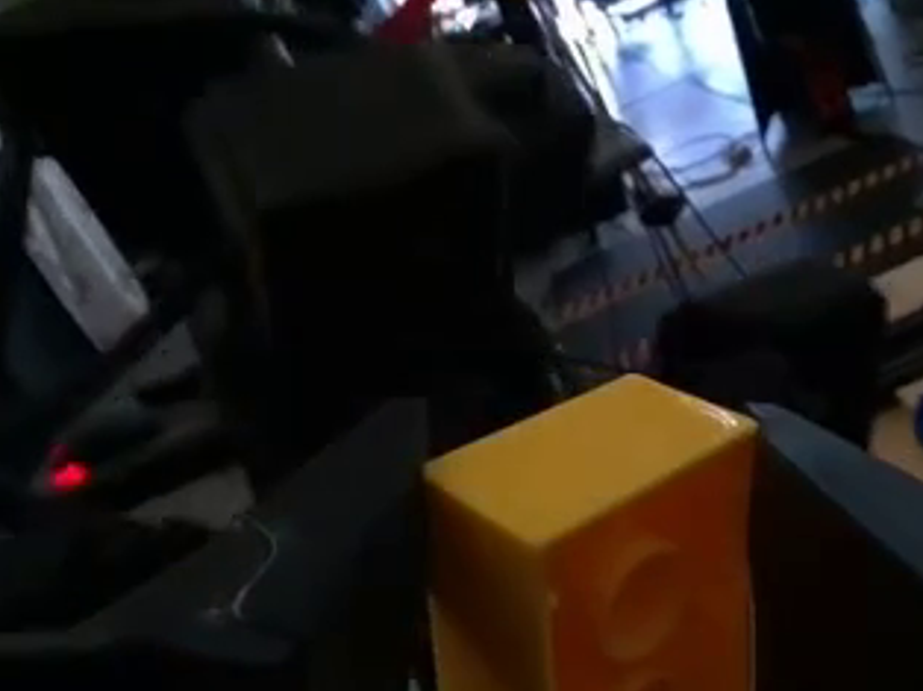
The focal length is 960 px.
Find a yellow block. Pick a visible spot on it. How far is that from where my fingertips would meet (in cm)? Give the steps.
Where the fingertips would meet: at (591, 434), depth ≈ 10.9 cm
Yellow block: at (592, 580), depth ≈ 8.6 cm
Ahead = object depth - fingertip depth = 8.6 - 10.9 = -2.3 cm
Right of the fingertips ≈ -0.2 cm
Down from the fingertips ≈ 0.9 cm
Total distance = √(ahead² + right² + down²) = √((-2.3)² + (-0.2)² + 0.9²) = 2.5 cm
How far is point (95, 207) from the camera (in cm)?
20.0
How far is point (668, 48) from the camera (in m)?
4.195
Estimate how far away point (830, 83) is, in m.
3.684
